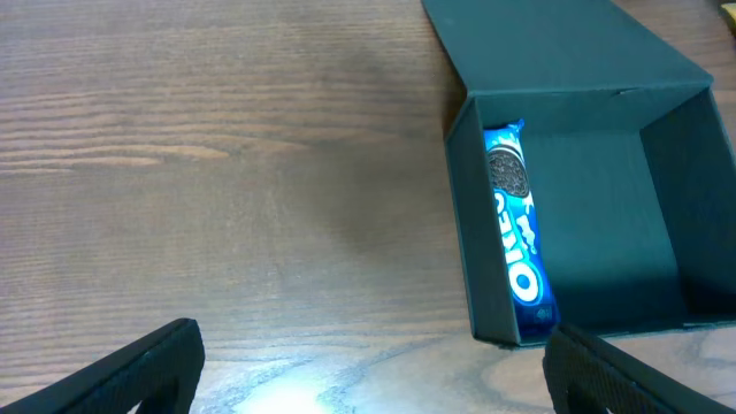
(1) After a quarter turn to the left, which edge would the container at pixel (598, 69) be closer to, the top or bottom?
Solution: Top.
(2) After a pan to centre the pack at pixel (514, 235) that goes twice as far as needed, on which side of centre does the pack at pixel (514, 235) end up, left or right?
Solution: Left.
